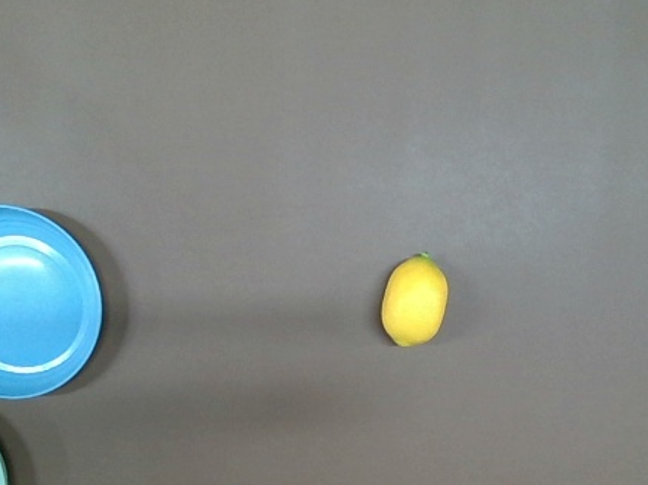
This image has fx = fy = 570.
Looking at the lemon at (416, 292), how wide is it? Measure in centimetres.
5.9 centimetres

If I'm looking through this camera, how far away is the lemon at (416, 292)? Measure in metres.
0.525 metres

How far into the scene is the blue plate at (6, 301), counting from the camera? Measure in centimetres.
59.6 centimetres

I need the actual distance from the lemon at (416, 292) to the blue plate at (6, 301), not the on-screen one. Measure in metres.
0.429 metres

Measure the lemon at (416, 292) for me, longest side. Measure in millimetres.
90 millimetres

